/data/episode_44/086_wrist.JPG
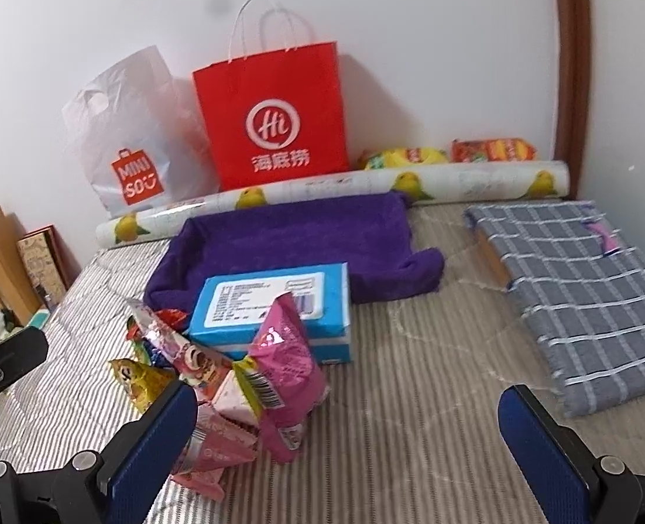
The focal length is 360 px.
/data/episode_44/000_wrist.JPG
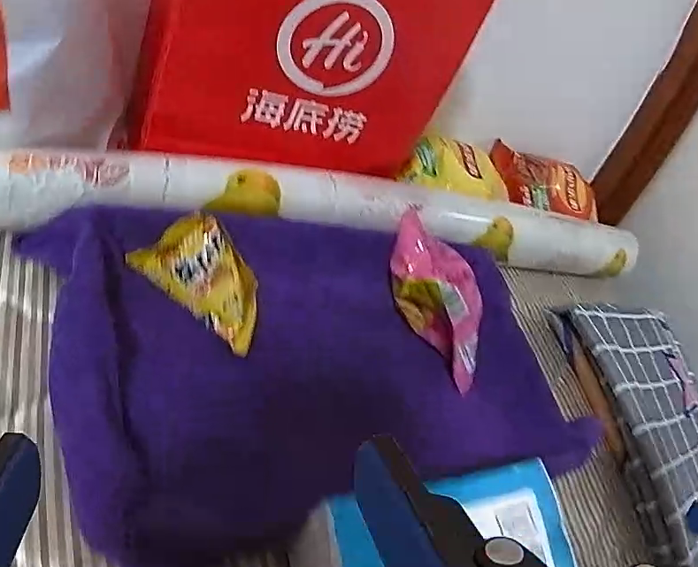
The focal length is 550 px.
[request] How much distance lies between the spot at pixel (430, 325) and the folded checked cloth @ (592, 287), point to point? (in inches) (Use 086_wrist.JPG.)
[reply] 7.9 in
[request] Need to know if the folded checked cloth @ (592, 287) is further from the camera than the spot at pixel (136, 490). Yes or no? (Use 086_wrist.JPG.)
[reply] yes
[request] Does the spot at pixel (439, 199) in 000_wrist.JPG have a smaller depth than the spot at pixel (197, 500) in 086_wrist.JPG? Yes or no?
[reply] no
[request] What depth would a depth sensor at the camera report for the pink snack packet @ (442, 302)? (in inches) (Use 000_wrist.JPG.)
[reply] 14.2 in
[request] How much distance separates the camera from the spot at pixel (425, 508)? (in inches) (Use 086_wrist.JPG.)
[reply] 8.4 in
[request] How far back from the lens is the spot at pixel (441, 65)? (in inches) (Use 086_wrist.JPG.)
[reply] 23.1 in
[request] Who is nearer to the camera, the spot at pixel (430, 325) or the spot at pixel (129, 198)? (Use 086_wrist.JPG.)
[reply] the spot at pixel (430, 325)
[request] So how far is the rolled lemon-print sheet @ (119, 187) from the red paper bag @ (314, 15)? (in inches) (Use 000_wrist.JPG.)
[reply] 6.7 in
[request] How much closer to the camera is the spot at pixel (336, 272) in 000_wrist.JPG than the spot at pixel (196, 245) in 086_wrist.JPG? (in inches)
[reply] 5.2 in
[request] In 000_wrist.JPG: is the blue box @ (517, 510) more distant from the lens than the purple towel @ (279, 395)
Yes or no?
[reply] no
